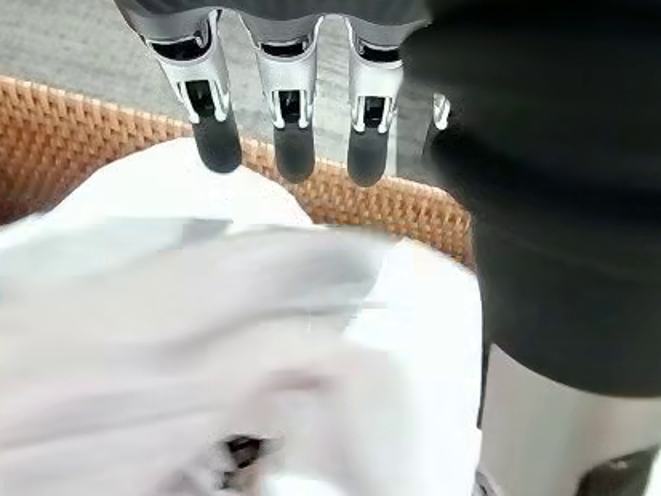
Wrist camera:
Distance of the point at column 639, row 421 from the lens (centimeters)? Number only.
7
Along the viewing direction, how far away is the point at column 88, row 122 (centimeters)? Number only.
28
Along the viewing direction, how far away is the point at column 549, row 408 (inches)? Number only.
3
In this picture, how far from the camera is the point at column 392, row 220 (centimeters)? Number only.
32
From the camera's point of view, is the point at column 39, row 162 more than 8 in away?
Yes.
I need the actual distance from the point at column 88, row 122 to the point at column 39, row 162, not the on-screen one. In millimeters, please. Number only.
49
